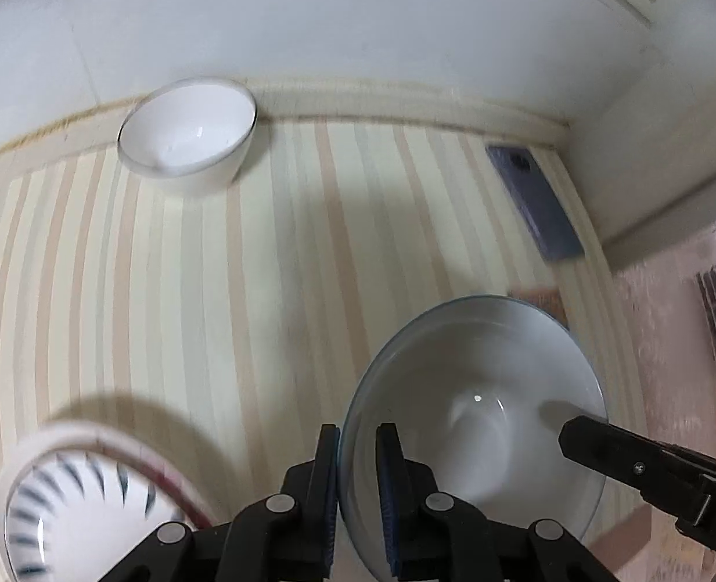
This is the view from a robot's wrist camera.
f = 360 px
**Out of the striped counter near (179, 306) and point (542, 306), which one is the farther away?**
point (542, 306)

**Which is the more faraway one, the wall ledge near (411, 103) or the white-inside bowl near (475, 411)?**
the wall ledge

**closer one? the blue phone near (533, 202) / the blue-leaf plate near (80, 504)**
the blue-leaf plate

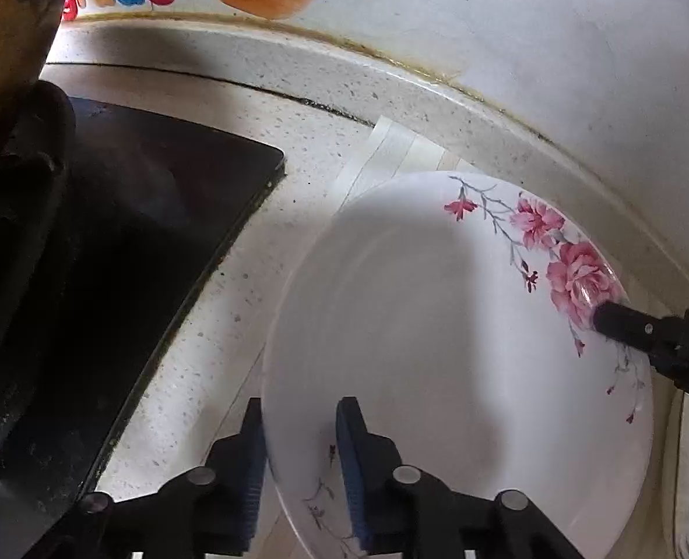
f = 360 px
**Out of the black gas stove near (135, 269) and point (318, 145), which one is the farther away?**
point (318, 145)

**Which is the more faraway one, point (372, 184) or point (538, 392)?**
point (372, 184)

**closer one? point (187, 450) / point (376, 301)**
point (187, 450)

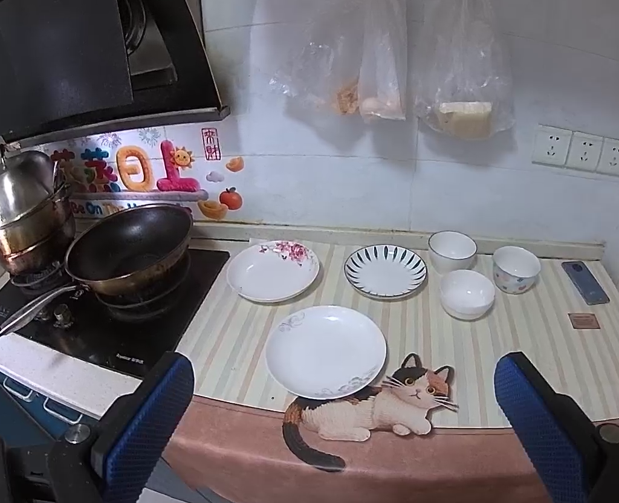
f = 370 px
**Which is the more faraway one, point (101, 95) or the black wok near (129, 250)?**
the black wok near (129, 250)

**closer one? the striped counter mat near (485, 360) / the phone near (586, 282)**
the striped counter mat

